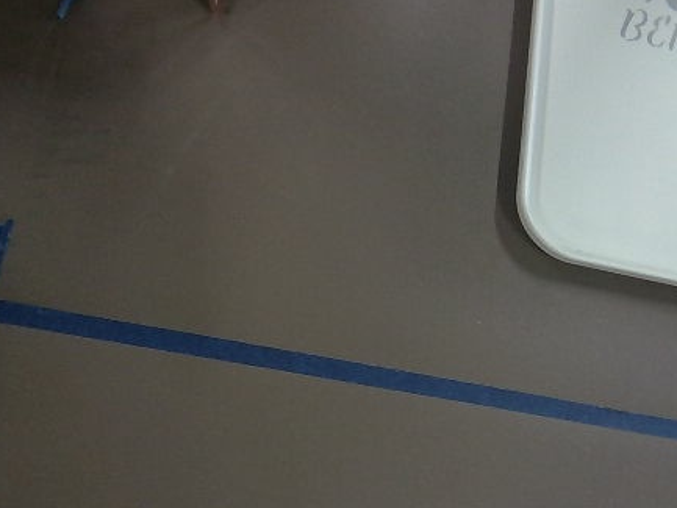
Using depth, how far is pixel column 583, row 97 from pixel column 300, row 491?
260 mm
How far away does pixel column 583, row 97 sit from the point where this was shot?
402 mm
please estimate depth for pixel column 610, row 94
406 mm
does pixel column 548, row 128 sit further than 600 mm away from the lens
No
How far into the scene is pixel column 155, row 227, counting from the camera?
343 mm
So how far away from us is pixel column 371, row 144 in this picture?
374 mm
